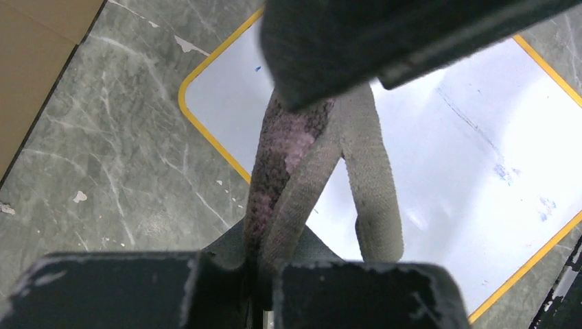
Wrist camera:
Tell me the distance from the camera to point 72,138. I need it in metres. Answer: 0.285 m
Judging from the image, how far is point 526,119 from point 540,268, in metres? Answer: 0.142 m
From the camera, how far is point 268,247, in metres? Answer: 0.081 m
